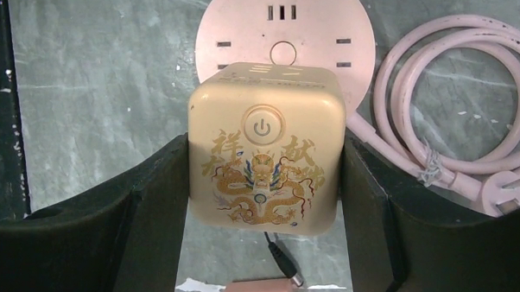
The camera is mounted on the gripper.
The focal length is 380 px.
> which direction in depth does the power button travel to get to the disc: farther from the camera or closer to it?
farther
> Please state whether the power button is down or up from the disc in the image frame.
down
> is the power button more than 0.03 m across
nope
